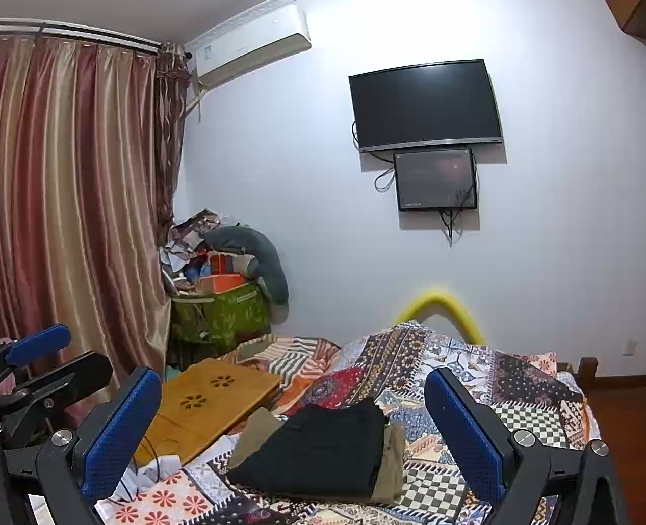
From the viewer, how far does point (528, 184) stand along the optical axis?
126.1cm

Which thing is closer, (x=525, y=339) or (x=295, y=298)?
(x=525, y=339)

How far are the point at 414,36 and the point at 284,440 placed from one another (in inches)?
72.92

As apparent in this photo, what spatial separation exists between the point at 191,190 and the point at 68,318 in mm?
1301

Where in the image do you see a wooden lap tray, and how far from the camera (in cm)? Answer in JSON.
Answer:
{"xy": [209, 405], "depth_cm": 77.4}

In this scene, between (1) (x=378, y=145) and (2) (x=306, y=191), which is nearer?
(1) (x=378, y=145)

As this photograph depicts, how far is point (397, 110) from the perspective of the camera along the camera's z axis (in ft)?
4.640

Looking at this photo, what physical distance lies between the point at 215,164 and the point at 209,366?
1.497m

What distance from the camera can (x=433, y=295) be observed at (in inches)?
60.31

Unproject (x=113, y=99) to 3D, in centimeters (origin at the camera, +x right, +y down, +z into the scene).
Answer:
(-131.4, -110.6, 151.7)

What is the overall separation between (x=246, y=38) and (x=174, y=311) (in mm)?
1791

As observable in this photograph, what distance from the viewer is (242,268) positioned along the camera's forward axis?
70.06 inches

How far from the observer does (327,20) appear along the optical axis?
1510mm

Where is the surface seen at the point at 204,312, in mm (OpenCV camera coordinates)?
(-650, 272, 1630)

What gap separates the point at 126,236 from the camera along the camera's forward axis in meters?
1.574

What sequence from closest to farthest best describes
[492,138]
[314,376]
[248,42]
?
[314,376] < [492,138] < [248,42]

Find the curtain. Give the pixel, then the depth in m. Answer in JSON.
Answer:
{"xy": [35, 211], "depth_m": 1.081}

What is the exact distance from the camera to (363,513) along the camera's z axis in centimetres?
34.1

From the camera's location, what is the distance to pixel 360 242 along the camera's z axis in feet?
5.538
